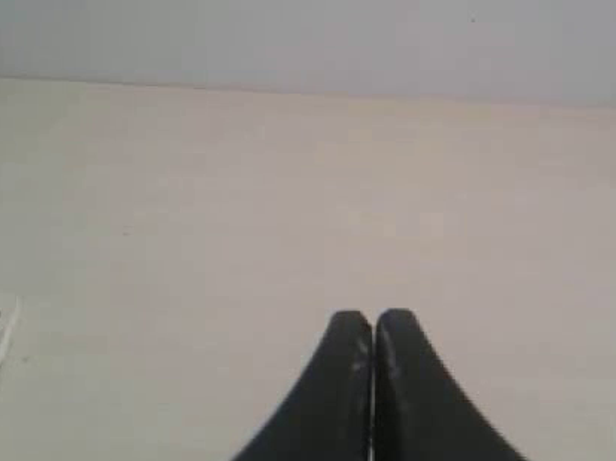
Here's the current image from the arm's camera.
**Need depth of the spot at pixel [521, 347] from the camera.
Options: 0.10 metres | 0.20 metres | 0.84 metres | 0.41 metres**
0.41 metres

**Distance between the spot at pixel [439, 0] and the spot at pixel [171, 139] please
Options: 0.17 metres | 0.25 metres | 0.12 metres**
0.25 metres

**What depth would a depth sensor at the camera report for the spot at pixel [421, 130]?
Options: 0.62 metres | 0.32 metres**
0.62 metres

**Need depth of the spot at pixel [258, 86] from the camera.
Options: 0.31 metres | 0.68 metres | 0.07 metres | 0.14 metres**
0.68 metres

